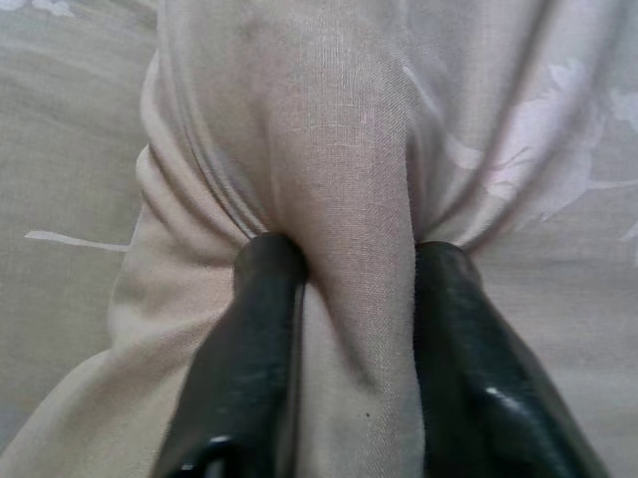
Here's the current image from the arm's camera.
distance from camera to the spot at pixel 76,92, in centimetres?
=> 16.3
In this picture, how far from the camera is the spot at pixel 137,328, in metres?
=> 0.108
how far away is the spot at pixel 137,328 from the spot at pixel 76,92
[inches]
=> 4.4
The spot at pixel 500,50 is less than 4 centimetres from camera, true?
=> No
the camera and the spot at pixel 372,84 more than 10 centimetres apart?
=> No
